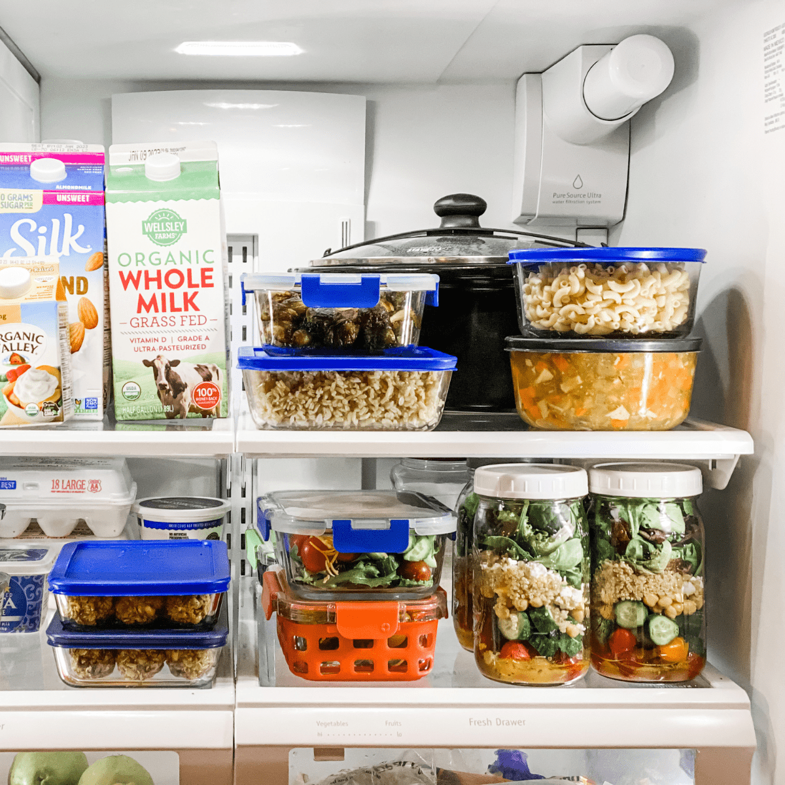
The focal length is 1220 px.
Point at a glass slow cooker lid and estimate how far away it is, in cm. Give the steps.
Position in the image: (445, 241)
Endpoints: (311, 262), (581, 243)
Size in the image = √((581 - 311)² + (262 - 243)²) = 271 px
Actual size ≈ 25.5 cm
Depth = focal length · actual size / size in the image = 1220 · 25.5 / 271 = 114.8 cm
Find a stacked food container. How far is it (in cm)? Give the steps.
Position in the image: (343, 353)
Endpoints: (243, 347), (454, 366)
Size in the image = √((454 - 243)² + (366 - 347)²) = 212 px
Actual size ≈ 17.7 cm
Depth = focal length · actual size / size in the image = 1220 · 17.7 / 212 = 101.9 cm
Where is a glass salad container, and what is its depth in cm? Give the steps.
Position in the image: (647, 572)
Endpoints: (644, 463), (650, 680)
Size in the image = √((650 - 644)² + (680 - 463)²) = 217 px
Actual size ≈ 18.1 cm
Depth = focal length · actual size / size in the image = 1220 · 18.1 / 217 = 101.8 cm
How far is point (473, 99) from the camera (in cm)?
136.8
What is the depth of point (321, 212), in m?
1.338
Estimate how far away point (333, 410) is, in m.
1.015
